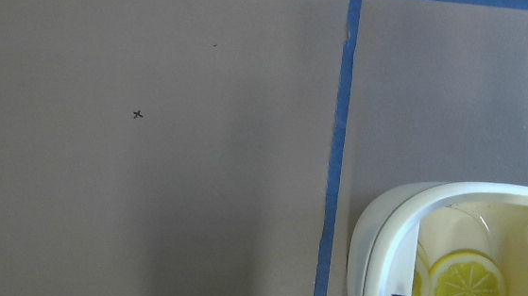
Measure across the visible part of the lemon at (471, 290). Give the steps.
Physical size ≈ 5.6 cm
Endpoints: (432, 290), (504, 290)
Apparent size = 504 − 432 = 72 px
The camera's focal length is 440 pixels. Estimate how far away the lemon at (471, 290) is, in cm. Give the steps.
Depth = focal length × physical size / apparent size = 440 × 5.6 / 72 = 34.2 cm
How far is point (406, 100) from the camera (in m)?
0.355
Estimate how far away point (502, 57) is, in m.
0.354
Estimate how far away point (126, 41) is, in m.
0.366
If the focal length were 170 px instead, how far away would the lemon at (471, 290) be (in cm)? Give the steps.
Depth = focal length × physical size / apparent size = 170 × 5.6 / 72 = 13.2 cm
